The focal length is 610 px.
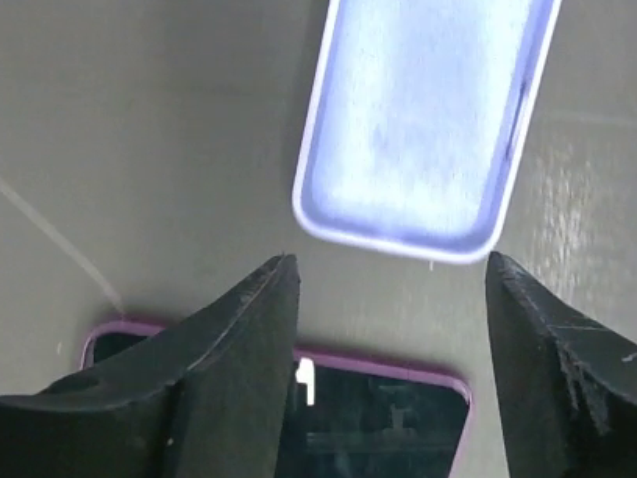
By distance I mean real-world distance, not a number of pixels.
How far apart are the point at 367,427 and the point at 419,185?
0.10 metres

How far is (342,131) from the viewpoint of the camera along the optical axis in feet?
0.70

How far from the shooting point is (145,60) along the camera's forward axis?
0.685 feet

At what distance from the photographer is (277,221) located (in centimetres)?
22.4

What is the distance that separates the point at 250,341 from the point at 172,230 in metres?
0.13

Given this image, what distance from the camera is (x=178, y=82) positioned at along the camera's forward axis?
0.21 metres

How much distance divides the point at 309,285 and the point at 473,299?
0.206 feet

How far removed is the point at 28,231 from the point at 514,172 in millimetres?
174

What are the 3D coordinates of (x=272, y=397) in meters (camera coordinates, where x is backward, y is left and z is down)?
(-0.121, 0.009, 0.030)

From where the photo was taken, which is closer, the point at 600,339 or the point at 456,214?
the point at 600,339

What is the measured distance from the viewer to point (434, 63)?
0.673 ft

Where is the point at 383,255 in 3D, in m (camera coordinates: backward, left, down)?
(-0.227, -0.024, 0.006)

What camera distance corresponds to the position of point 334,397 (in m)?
0.24

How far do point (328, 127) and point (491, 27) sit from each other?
0.07 metres

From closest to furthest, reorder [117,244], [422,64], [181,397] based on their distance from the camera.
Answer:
[181,397], [422,64], [117,244]

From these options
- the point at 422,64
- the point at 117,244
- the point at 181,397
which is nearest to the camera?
the point at 181,397

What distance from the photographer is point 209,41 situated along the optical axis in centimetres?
20.7

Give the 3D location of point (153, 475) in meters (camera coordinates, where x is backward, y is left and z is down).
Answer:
(-0.066, 0.017, 0.024)

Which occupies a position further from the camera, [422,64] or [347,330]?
[347,330]

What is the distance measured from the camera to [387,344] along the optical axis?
237 millimetres

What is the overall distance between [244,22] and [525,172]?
11.3 cm

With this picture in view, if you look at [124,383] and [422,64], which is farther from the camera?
[422,64]

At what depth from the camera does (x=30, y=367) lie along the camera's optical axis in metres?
0.24
